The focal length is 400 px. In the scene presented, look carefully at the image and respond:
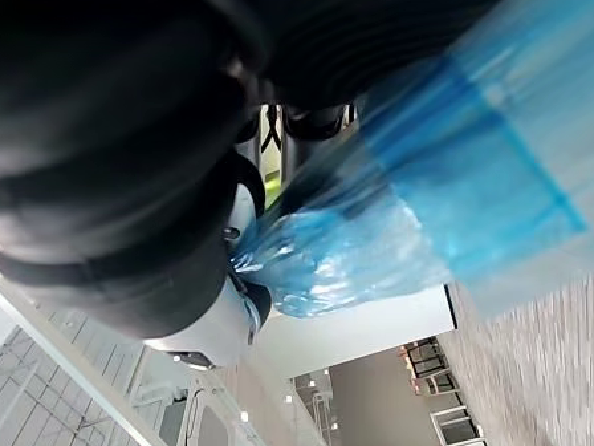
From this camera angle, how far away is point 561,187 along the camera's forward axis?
7.7cm

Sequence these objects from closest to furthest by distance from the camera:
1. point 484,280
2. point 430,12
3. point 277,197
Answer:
point 430,12 → point 484,280 → point 277,197

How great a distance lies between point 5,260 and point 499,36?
0.087 m

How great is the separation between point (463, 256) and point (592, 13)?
0.045 m

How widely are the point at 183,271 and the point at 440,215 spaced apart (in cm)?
5.2

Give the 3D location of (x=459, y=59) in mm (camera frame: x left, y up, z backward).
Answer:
(-27, 27, -71)

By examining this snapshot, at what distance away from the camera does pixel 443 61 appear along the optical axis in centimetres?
7.2

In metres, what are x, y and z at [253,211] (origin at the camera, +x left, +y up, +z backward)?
(0.013, 0.003, -0.118)

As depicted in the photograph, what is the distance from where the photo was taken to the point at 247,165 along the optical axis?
11.3 cm

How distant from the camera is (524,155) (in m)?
0.075

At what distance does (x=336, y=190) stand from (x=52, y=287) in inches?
2.33

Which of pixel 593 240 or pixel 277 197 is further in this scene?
pixel 277 197

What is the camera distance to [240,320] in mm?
110

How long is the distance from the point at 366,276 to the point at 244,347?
44 mm

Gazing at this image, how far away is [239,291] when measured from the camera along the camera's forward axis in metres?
0.111

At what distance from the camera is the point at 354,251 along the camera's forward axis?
0.095 m

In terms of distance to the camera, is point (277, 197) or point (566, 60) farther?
point (277, 197)

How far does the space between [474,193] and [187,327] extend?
0.067 meters

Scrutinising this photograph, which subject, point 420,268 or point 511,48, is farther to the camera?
point 420,268

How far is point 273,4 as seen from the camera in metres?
0.051

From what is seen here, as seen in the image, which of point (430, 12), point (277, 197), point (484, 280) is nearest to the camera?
point (430, 12)

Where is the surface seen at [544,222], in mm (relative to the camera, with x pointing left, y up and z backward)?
(-47, 0, -80)

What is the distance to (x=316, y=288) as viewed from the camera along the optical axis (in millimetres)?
107
